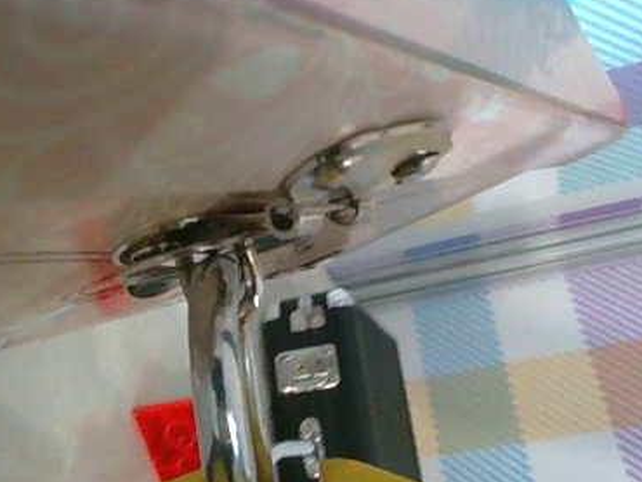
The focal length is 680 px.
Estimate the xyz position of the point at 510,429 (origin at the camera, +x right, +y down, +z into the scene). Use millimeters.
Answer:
(199, 198, 730)

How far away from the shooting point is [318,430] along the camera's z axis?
43.1 centimetres

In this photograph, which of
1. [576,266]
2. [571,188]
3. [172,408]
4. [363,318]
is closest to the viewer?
[172,408]

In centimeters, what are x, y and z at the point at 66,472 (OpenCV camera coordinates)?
(-8.7, 7.9, 22.7)

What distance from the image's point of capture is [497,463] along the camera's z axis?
717mm

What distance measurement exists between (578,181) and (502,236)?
0.110 meters

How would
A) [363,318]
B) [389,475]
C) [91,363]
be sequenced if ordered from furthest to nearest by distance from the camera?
[363,318]
[91,363]
[389,475]

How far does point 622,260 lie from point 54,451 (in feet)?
2.325

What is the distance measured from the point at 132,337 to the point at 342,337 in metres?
0.185

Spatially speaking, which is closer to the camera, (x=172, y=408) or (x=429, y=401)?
(x=172, y=408)

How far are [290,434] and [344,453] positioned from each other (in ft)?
0.120

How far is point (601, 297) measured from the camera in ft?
2.535

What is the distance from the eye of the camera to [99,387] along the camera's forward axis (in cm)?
26.0

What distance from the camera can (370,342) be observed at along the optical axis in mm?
496

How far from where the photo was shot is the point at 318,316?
0.456 metres

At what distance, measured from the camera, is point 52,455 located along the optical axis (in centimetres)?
22.2

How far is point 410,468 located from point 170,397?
0.927 feet

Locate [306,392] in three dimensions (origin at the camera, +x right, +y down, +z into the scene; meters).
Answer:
(-0.010, 0.098, 0.441)

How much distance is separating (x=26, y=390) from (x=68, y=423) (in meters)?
0.024

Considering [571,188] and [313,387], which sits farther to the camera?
[571,188]

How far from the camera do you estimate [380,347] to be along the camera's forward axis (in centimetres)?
53.8

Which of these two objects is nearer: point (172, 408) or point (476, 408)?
point (172, 408)

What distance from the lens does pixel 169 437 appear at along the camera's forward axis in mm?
282
